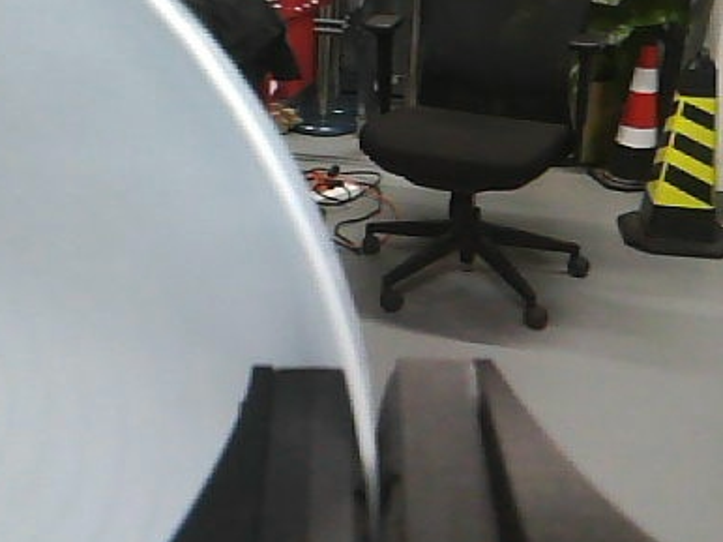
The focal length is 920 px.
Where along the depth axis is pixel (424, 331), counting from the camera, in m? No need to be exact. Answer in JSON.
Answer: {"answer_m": 2.32}
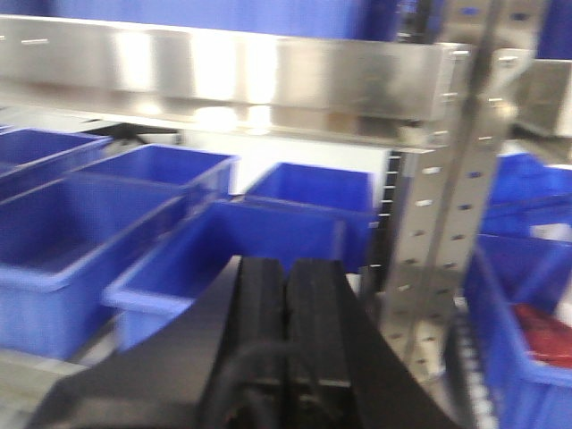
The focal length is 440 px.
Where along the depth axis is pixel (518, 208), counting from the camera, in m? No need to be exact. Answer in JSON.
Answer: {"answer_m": 1.18}
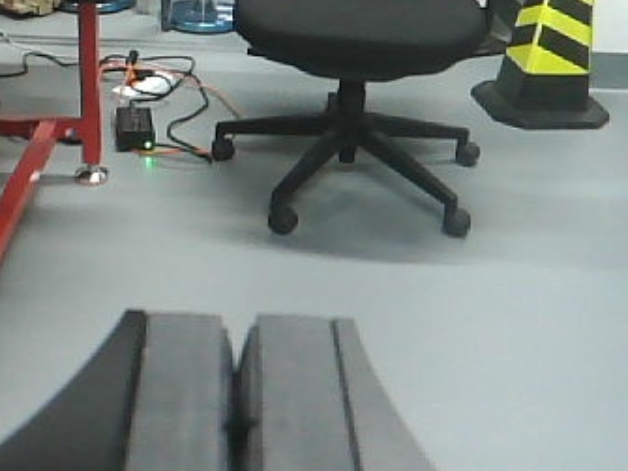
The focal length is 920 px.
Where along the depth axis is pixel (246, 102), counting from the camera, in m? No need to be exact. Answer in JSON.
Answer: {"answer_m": 2.53}
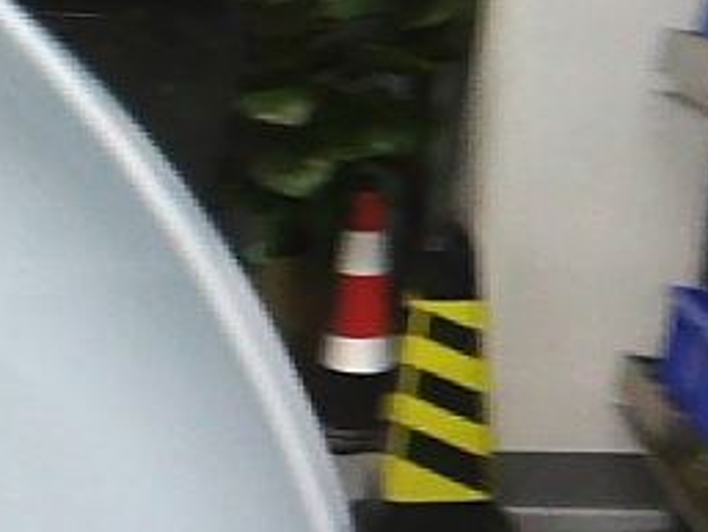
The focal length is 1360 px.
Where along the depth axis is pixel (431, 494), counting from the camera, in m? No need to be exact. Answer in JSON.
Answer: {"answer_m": 2.17}
